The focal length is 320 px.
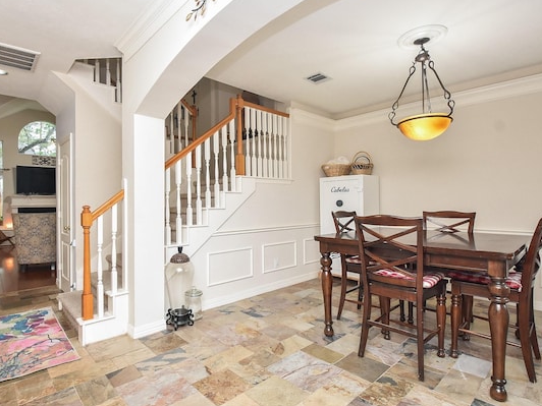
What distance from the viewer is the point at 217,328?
296 cm

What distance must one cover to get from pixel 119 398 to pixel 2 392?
77 cm

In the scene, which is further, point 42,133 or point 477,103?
point 42,133

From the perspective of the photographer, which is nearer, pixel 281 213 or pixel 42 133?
pixel 281 213

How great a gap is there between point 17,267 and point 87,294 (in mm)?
4193

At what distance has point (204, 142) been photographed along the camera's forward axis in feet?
12.1

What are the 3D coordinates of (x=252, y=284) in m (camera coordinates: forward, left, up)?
(4.02, 0.24, -1.01)

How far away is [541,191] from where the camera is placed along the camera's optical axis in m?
3.65

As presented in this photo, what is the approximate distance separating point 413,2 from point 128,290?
3211 mm

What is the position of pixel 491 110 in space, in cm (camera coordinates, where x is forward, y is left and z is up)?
(395, -256, 108)

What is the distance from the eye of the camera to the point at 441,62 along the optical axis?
347cm

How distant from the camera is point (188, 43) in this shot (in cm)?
211

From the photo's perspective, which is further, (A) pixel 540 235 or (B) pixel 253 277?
(B) pixel 253 277

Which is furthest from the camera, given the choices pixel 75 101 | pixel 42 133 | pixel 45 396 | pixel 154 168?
pixel 42 133

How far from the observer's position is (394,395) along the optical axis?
6.50 ft

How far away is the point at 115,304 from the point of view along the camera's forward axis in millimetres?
2763

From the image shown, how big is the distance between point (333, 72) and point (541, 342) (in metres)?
3.11

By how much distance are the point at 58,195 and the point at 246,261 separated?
9.09 feet

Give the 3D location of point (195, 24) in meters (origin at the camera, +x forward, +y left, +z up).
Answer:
(2.04, 0.48, 1.13)

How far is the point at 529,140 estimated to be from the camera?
12.2 feet

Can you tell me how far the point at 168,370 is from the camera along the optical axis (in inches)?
86.3

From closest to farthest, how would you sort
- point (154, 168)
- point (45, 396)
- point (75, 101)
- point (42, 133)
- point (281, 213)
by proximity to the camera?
point (45, 396) → point (154, 168) → point (75, 101) → point (281, 213) → point (42, 133)

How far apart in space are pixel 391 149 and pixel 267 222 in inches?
82.7
